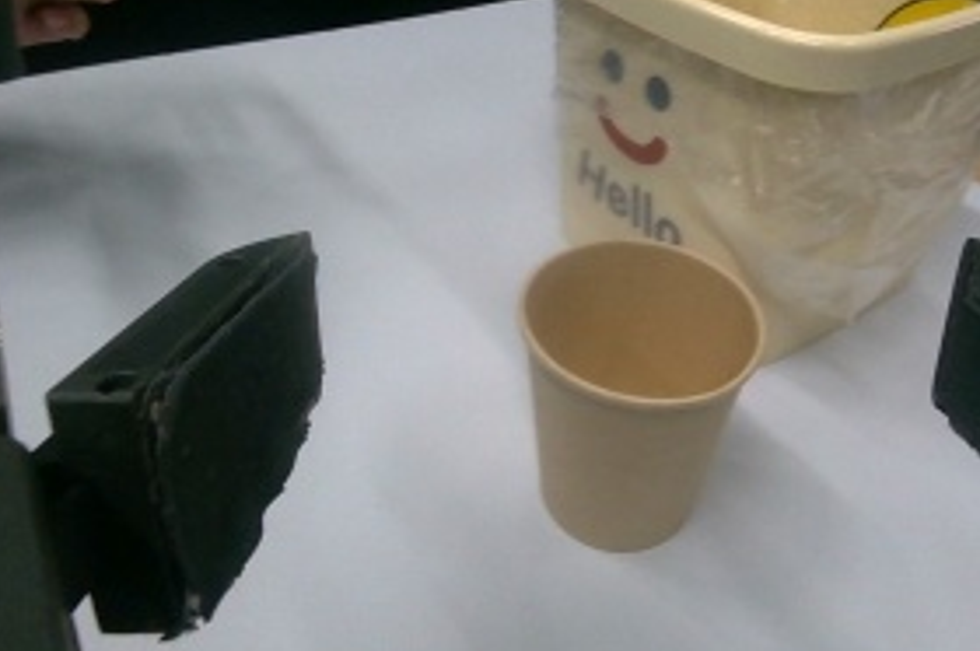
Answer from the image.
1. If a waterline drawn on the image rose steadily from its bottom edge, which of the brown paper cup at column 642, row 323 or the thin plastic liner at column 803, row 183 would it reach last?
1: the brown paper cup
2: the thin plastic liner
2
2. If I want a cropped picture showing the brown paper cup at column 642, row 323 without the thin plastic liner at column 803, row 183, should I cut from the left or right side?
1: left
2: right
2
3. With the gripper at the image centre, which of its sides is more likely to bump the thin plastic liner at column 803, row 183, right or left?
1: left
2: right
2
4. Treating the picture as a map oriented with north at the top, which is further south: the brown paper cup at column 642, row 323 or the thin plastic liner at column 803, row 183?
1: the brown paper cup
2: the thin plastic liner
1
